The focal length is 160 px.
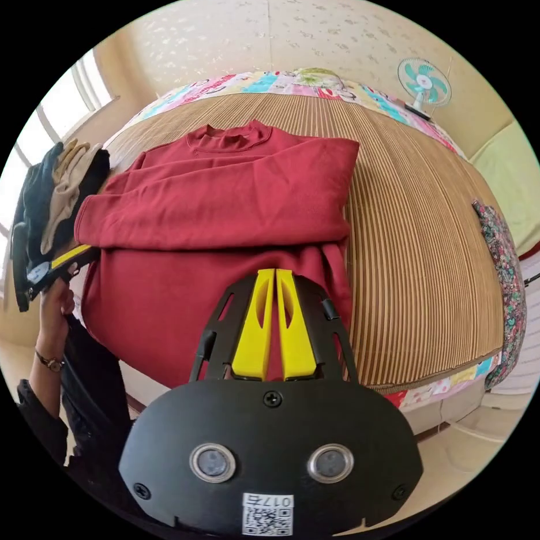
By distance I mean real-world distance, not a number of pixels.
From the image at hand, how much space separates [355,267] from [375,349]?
11.1cm

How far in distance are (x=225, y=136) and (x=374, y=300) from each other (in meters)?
0.447

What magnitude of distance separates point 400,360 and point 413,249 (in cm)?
17.3

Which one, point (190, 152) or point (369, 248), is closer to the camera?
point (369, 248)

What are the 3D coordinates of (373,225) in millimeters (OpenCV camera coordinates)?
(162, -71, 218)

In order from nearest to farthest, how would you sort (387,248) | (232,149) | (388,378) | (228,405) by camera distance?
1. (228,405)
2. (388,378)
3. (387,248)
4. (232,149)

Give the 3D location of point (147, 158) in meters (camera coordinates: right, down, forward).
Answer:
(-0.344, -0.311, 0.312)

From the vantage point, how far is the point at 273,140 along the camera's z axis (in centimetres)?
29.1

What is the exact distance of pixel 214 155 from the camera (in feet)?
0.946

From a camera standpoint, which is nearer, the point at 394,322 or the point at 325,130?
the point at 394,322

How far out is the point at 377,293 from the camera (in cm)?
18.6

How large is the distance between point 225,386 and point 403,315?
0.236 meters

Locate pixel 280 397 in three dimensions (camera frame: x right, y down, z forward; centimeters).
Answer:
(0.3, 4.3, 4.5)

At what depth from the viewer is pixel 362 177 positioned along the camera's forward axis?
253mm

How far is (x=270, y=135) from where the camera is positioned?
0.300 m

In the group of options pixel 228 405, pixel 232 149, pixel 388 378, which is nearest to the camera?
pixel 228 405

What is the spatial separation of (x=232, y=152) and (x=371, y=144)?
35.7cm

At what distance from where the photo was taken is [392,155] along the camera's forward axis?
285mm

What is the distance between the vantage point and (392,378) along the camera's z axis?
0.146 m

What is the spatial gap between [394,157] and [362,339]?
0.449 meters

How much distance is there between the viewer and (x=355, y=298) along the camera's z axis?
18.5 cm

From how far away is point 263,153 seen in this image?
0.910ft

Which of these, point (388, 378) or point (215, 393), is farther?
point (388, 378)
